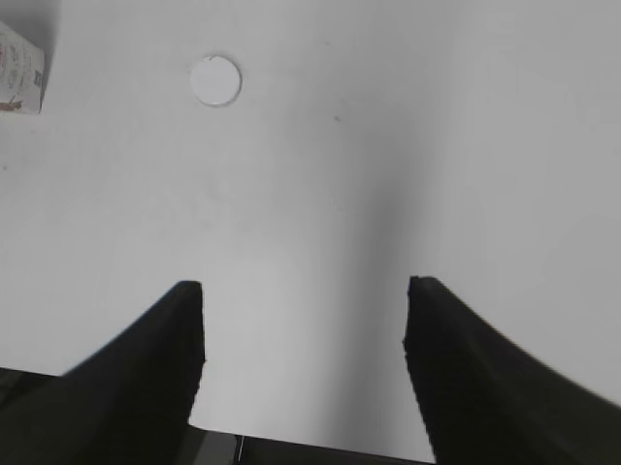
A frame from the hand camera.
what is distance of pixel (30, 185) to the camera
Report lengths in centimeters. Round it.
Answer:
38
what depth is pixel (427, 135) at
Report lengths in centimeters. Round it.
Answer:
40
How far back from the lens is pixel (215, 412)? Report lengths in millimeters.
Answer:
387
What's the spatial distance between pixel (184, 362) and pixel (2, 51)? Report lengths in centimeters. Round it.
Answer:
31
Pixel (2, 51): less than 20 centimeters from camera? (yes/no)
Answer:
no
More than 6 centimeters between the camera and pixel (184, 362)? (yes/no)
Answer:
yes
